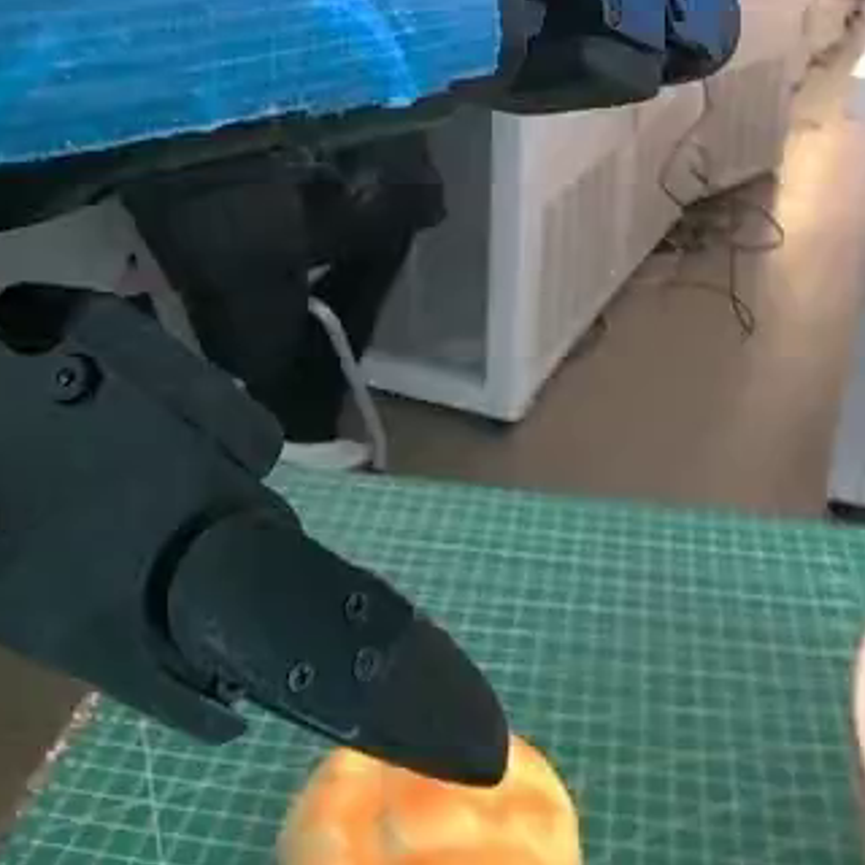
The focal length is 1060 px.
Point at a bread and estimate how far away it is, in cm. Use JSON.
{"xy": [379, 839], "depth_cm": 25.8}
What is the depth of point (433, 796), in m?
0.27
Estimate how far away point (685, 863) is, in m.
0.30
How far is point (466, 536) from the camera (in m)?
0.45
